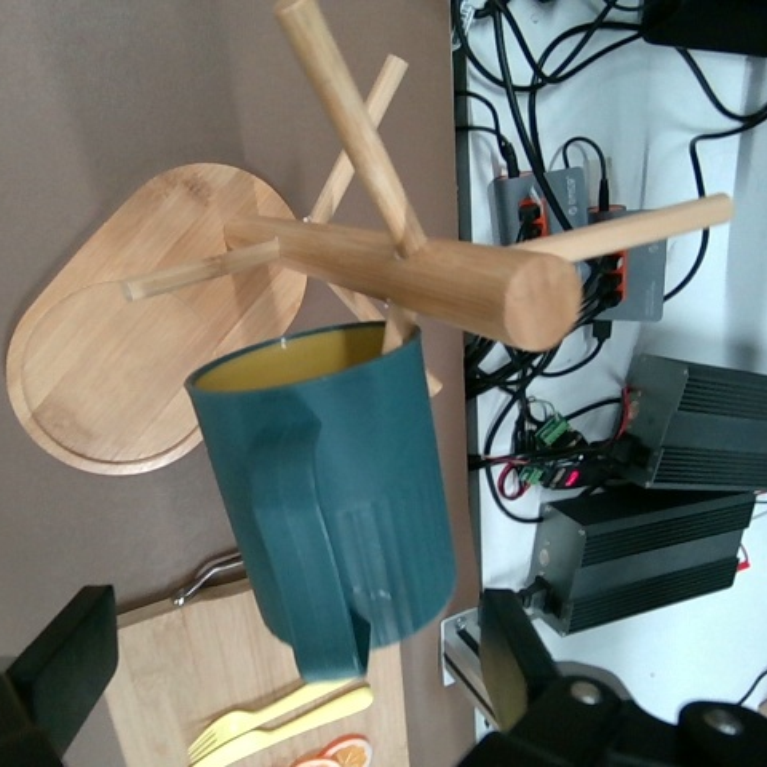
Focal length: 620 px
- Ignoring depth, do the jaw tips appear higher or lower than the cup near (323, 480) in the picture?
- Lower.
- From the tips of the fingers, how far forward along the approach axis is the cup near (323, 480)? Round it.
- 0.02 m.
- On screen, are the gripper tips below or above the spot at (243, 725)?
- Above.
